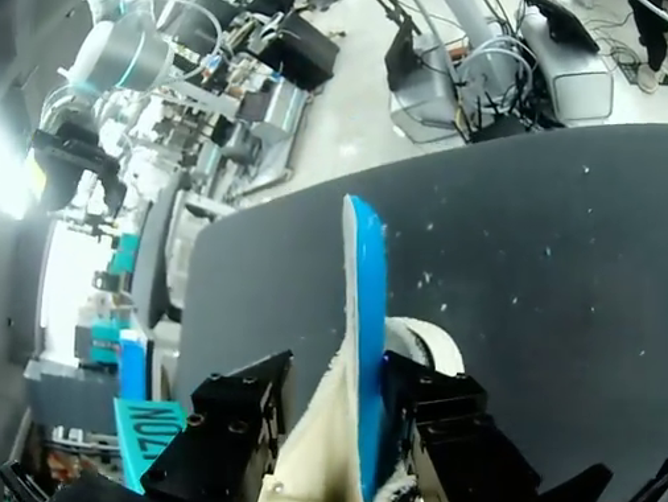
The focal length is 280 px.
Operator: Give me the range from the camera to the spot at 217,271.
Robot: 45.3 cm.
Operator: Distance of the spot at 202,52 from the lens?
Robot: 157.3 cm.
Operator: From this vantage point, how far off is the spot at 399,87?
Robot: 84.4 cm.
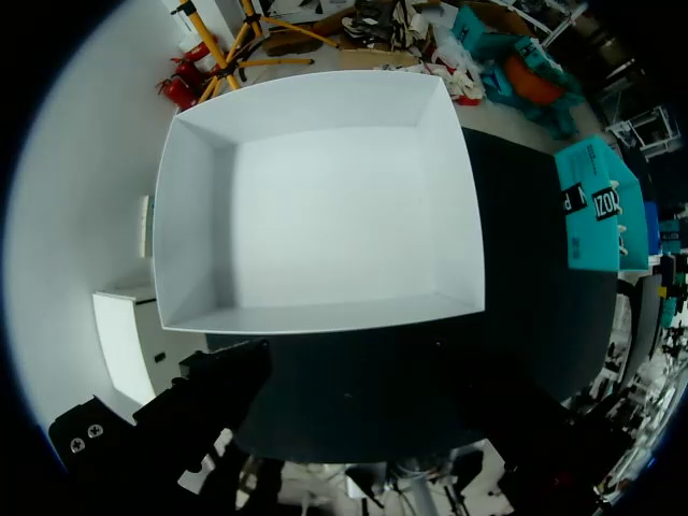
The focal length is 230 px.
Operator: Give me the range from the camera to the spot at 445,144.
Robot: 24.2 cm.
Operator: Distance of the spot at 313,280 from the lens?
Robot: 34.1 cm.
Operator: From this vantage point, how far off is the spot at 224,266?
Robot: 33.9 cm.
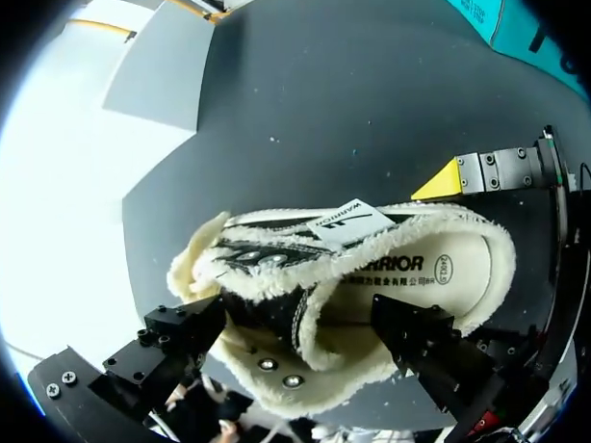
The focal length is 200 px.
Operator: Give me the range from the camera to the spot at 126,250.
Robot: 39.4 cm.
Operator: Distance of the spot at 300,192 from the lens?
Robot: 16.4 cm.
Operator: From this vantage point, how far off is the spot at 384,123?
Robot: 13.2 cm.
